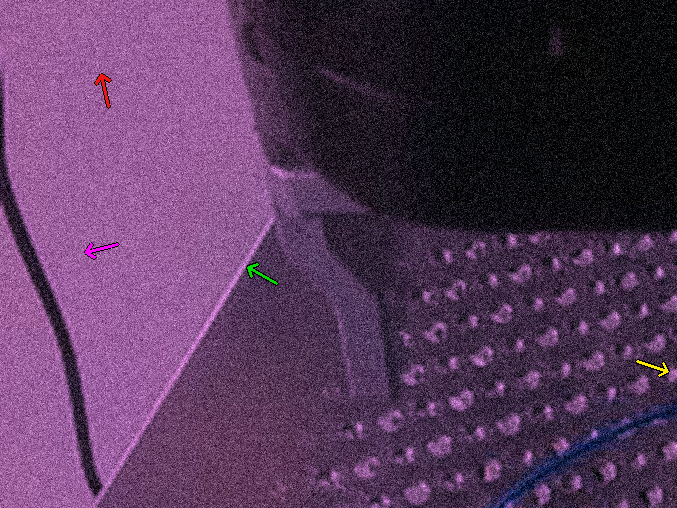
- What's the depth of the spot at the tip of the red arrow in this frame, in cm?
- Roughly 108.7 cm.
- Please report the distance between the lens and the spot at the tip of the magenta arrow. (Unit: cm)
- Roughly 100.6 cm.
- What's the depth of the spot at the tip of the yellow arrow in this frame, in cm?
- Roughly 44.6 cm.
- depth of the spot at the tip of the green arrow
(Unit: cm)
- Roughly 43.8 cm.
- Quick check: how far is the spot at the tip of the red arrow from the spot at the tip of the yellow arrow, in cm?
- Roughly 75.0 cm.
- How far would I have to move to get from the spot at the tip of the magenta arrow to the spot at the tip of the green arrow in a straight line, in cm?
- Roughly 59.3 cm.
